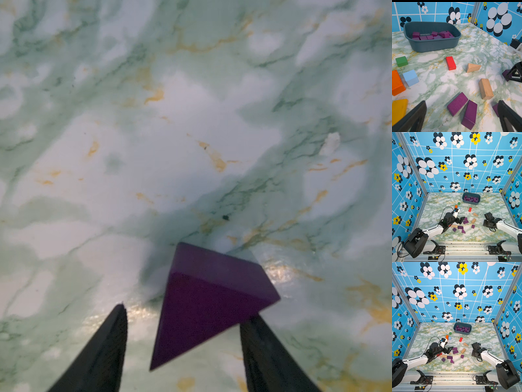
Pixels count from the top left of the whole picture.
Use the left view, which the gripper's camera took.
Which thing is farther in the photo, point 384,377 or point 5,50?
point 384,377

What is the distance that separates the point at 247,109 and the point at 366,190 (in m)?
0.066

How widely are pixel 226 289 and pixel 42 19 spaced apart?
0.461ft

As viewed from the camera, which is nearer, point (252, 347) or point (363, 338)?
point (252, 347)

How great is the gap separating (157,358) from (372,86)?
14.1 centimetres

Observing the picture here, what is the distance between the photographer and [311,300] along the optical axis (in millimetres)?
114

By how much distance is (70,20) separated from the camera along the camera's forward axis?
0.098 meters

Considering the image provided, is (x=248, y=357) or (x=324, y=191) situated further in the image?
(x=324, y=191)

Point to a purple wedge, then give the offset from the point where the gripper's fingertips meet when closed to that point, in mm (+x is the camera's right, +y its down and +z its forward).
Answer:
(211, 294), offset (13, -16, -17)

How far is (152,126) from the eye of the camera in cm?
10.4

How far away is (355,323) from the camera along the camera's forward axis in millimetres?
116

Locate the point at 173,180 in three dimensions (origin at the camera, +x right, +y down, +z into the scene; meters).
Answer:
(-0.011, -0.007, 0.107)

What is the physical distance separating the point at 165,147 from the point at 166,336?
0.243 ft

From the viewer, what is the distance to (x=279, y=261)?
0.367ft

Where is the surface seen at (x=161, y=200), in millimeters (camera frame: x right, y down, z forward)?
(-17, 2, 108)

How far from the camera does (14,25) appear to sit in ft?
0.319

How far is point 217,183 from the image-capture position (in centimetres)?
10.7

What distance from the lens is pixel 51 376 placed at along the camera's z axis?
11.5 centimetres
